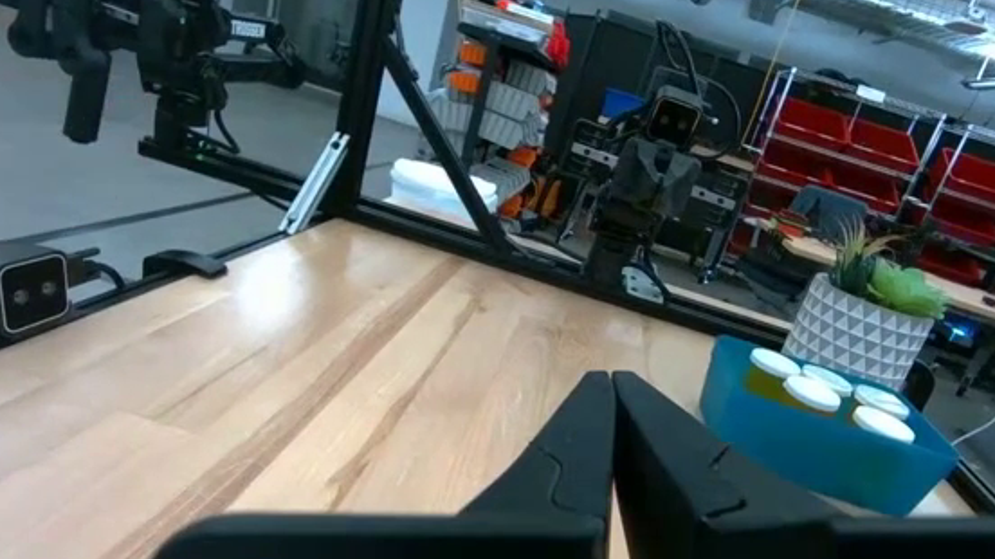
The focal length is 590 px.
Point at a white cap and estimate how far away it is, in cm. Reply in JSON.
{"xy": [878, 422], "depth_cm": 45.9}
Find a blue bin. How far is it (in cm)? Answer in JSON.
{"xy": [849, 464], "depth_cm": 44.7}
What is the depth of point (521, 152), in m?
2.92
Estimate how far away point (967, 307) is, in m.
2.30
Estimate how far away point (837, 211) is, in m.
3.41
